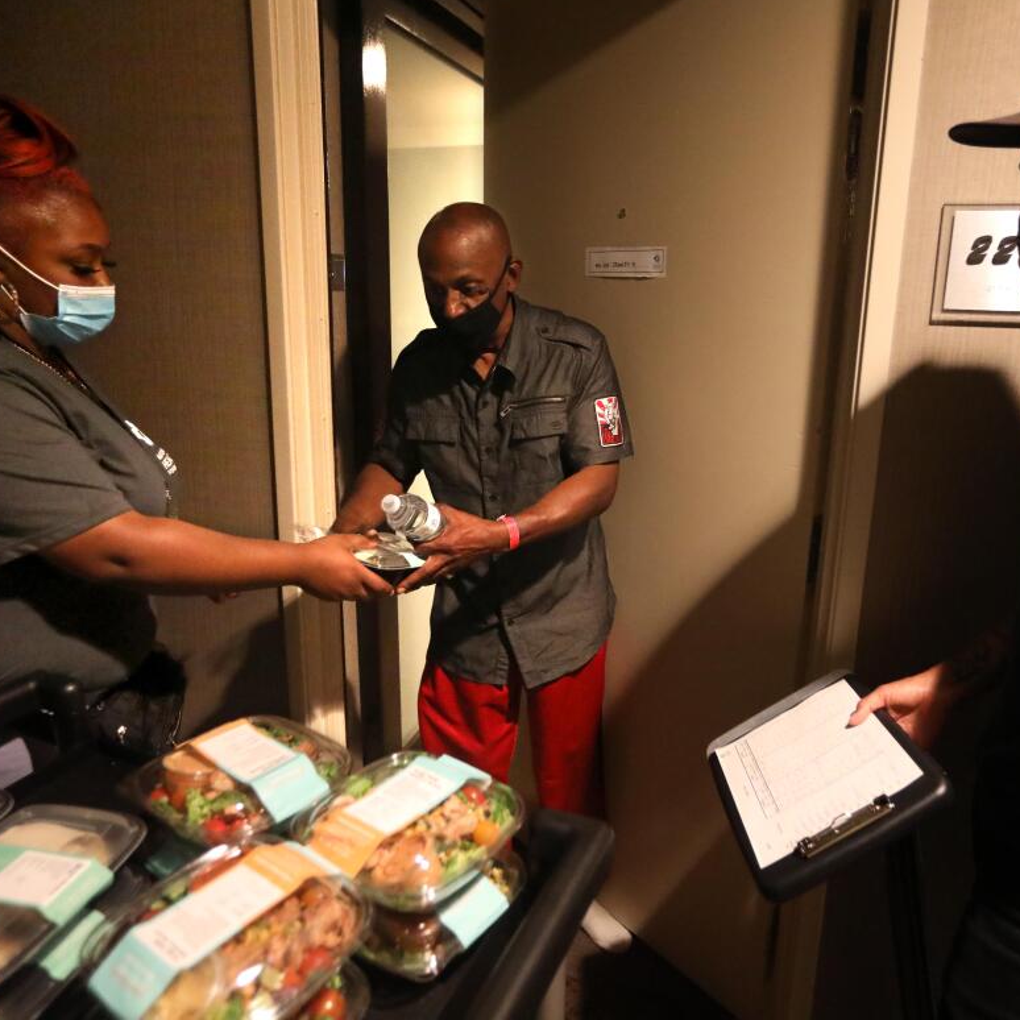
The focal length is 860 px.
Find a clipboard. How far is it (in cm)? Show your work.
Location: (848, 824)
Edges: (734, 834), (945, 774)
Apparent span = sqrt((945 - 734)^2 + (834 - 774)^2) = 219 px
Real span ≈ 19.0 cm
Depth = focal length * real span / apparent span = 860 * 19.0 / 219 = 74.6 cm
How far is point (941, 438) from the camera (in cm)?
106.3
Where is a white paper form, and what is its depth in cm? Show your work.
Location: (809, 771)
Edges: (737, 807), (888, 732)
Apparent span = sqrt((888 - 737)^2 + (807 - 732)^2) = 169 px
Real span ≈ 16.5 cm
Depth = focal length * real span / apparent span = 860 * 16.5 / 169 = 84.0 cm
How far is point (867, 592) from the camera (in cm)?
115.5
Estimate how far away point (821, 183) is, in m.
1.196
